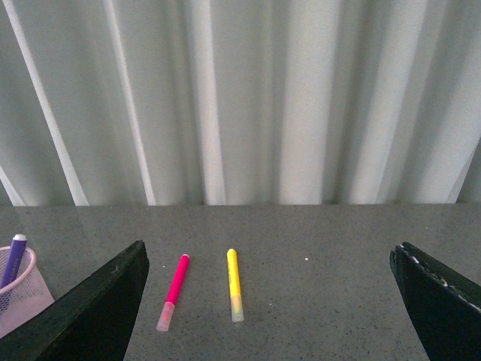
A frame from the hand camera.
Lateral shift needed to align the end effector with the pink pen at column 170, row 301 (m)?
left: 0.108

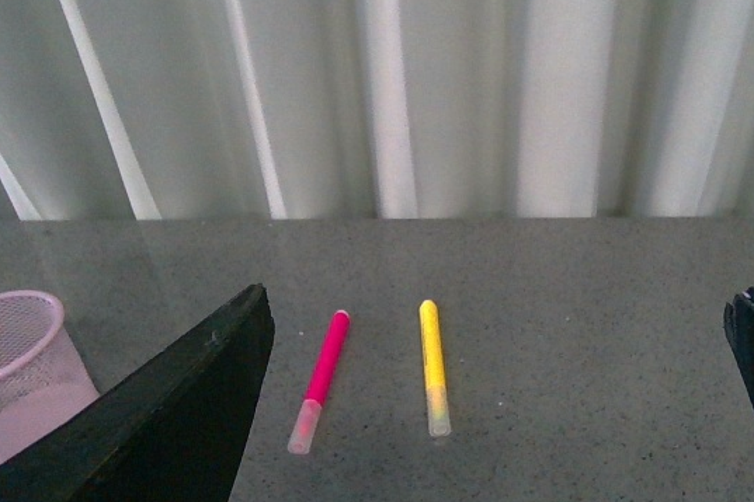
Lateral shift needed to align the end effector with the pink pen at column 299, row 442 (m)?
left: 0.113

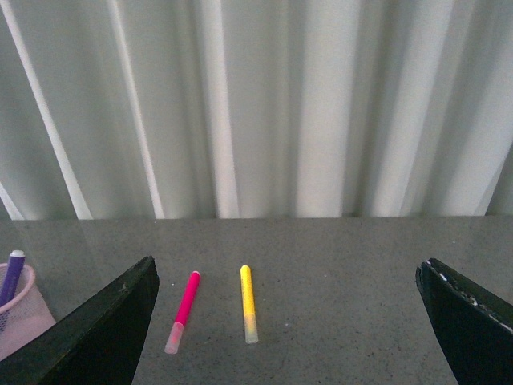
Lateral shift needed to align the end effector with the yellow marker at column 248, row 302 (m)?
left: 0.020

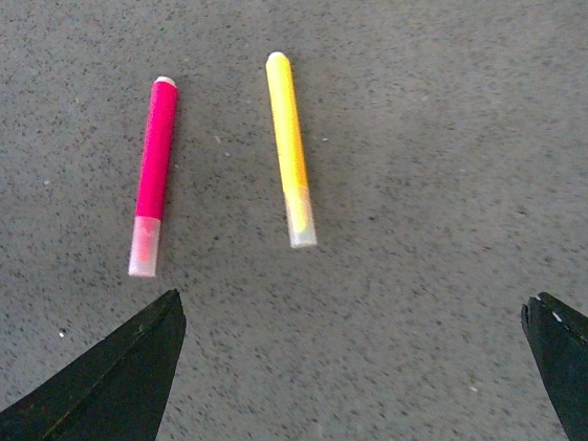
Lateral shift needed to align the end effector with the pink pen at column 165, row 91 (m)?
left: 0.107

